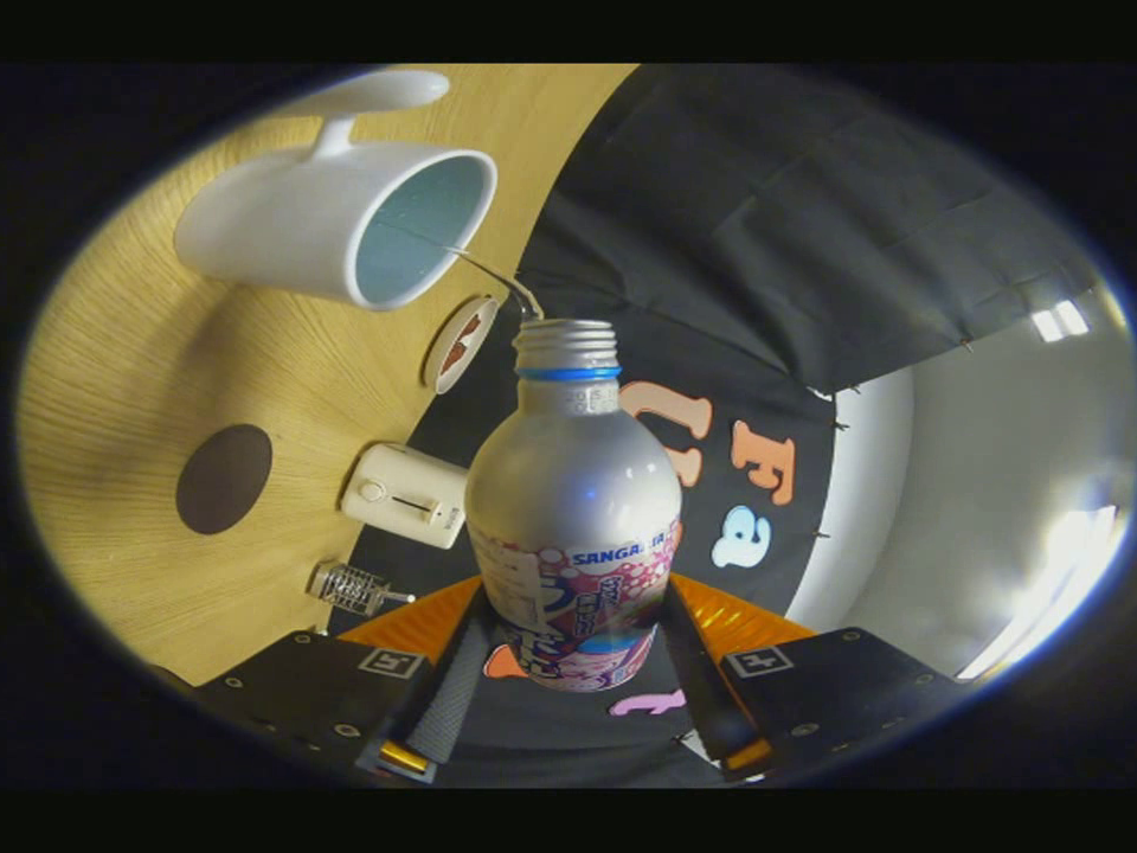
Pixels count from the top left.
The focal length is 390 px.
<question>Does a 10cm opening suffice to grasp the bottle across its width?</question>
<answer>yes</answer>
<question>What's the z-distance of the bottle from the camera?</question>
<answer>The bottle sits about 9.2cm away.</answer>
